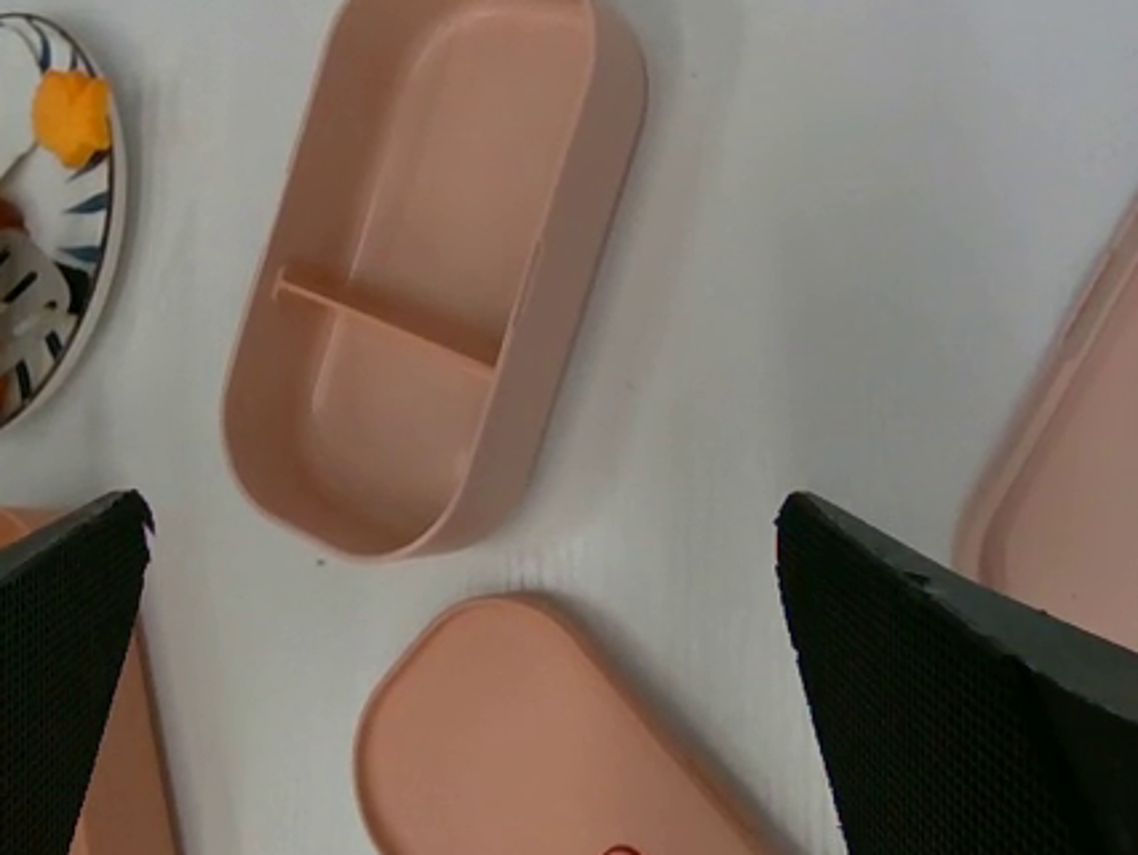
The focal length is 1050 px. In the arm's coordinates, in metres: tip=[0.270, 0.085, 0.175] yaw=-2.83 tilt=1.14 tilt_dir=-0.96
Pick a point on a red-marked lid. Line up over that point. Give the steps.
Red-marked lid: pixel (591, 837)
Spot straight below the gripper: (786, 530)
Error right in the image ≈ -0.058 m
Error up in the image ≈ -0.086 m
Image right, in the arm's axes = (cos(yaw), sin(yaw)) = (cos(-2.83), sin(-2.83)) = (-0.952, -0.307)
Image up, in the arm's axes = (-sin(yaw), cos(yaw)) = (0.307, -0.952)
Move = error right * image right + error up * image up = -0.058 * (-0.952, -0.307) + (-0.086) * (0.307, -0.952) = (0.029, 0.100) m
Target = tip + move = (0.270, 0.085) + (0.029, 0.100) = (0.299, 0.185) m
Length of the move = sqrt(0.029^2 + 0.100^2) = 0.104 m
Lined up to begin with (within 0.02 m)? 0.104 >= 0.02, so no
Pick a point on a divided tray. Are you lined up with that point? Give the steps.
Divided tray: pixel (428, 239)
Spot straight below the gripper: (786, 530)
Error right in the image ≈ -0.115 m
Error up in the image ≈ 0.098 m
Image right, in the arm's axes = (cos(yaw), sin(yaw)) = (cos(-2.83), sin(-2.83)) = (-0.952, -0.307)
Image up, in the arm's axes = (-sin(yaw), cos(yaw)) = (0.307, -0.952)
Move = error right * image right + error up * image up = -0.115 * (-0.952, -0.307) + 0.098 * (0.307, -0.952) = (0.140, -0.058) m
Target = tip + move = (0.270, 0.085) + (0.140, -0.058) = (0.410, 0.027) m
Length of the move = sqrt(0.140^2 + (-0.058)^2) = 0.152 m
Lined up (within 0.02 m)? 0.152 >= 0.02, so no
